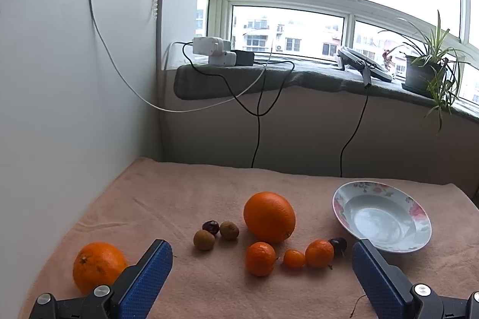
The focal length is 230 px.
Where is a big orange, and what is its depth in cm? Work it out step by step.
Pixel: (269, 218)
Opposite edges: (248, 199), (290, 234)
Size in pixels = √((290 − 248)² + (234 − 199)²) = 55 px
Actual size ≈ 7.3 cm
Distance from the camera = focal length × actual size ÷ size in pixels = 230 × 7.3 ÷ 55 = 30.5 cm
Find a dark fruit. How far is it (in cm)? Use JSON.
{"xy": [210, 226], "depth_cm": 31.7}
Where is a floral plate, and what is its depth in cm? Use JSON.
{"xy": [377, 212], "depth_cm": 37.5}
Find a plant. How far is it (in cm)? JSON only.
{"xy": [443, 87], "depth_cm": 41.5}
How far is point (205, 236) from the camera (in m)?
0.293
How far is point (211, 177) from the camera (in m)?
0.444
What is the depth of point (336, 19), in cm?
105.8
